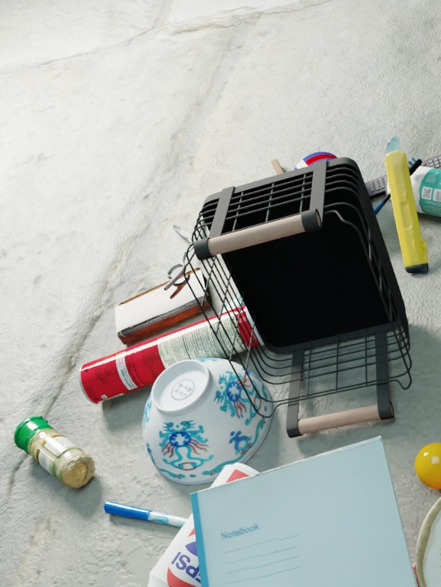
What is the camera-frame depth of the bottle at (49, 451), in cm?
82.9
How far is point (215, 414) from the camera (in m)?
0.744
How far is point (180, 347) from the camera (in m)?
0.837
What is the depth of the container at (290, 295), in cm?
72.1
